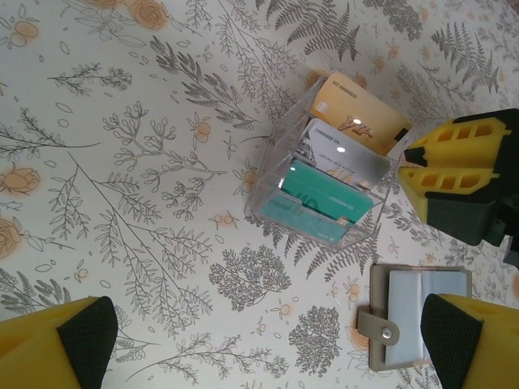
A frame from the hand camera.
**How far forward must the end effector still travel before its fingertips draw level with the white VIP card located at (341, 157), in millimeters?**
185

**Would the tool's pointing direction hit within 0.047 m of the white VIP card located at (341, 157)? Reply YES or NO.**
NO.

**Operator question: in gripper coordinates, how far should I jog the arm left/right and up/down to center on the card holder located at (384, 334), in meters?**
right: 0.112 and down: 0.173

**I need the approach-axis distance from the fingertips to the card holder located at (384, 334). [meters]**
0.138

